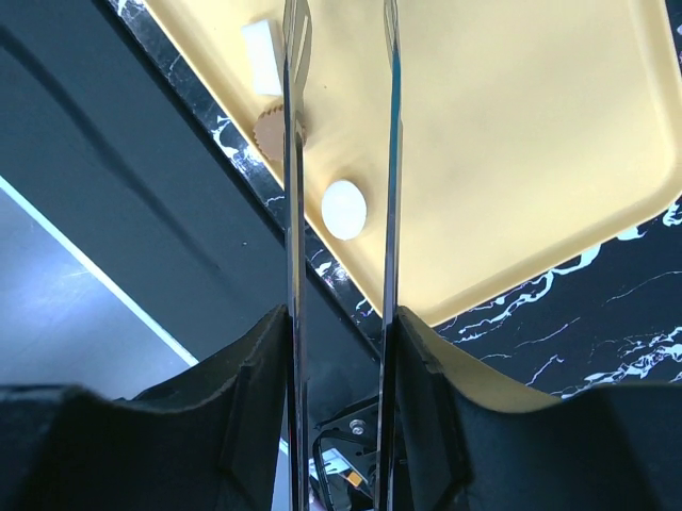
The distance of the orange tray at (512, 138) from the surface at (665, 182) is about 106 mm.
The camera's distance to the surface at (50, 372) is greater than its distance to the orange tray at (512, 138) by 84 mm.
Seen from the camera, the surface at (449, 210) lies at a depth of 275 mm.
Between the surface at (325, 384) and the surface at (478, 231), the object deeper in the scene is the surface at (325, 384).
The distance separating the surface at (478, 231) and the surface at (449, 210) is roughly 27 mm.
